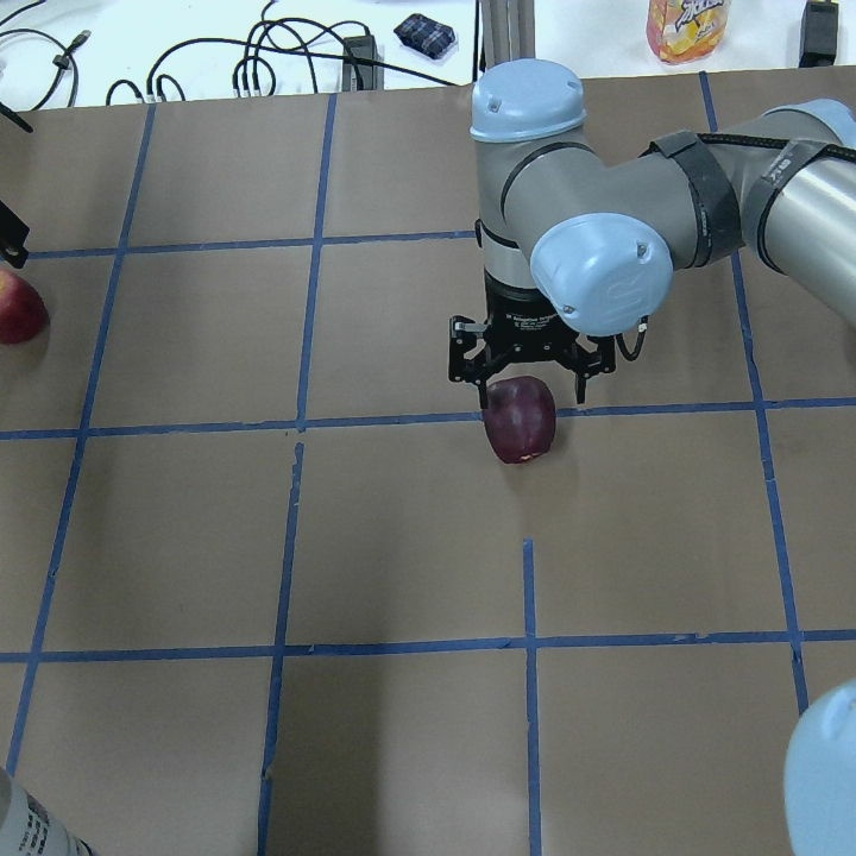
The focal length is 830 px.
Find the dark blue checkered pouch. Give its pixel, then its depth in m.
(419, 33), 1.218 m
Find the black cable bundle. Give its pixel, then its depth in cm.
(269, 31), 120.2 cm
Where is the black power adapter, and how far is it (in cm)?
(819, 19), 117.3 cm
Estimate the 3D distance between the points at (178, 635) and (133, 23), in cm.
99.6
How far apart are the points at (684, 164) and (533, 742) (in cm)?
51.3
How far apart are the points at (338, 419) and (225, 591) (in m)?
0.211
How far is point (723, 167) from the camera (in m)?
0.502
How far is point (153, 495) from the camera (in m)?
0.870
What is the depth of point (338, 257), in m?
0.986
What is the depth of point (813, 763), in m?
0.247
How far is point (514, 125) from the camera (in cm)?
53.1
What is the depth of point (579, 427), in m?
0.872
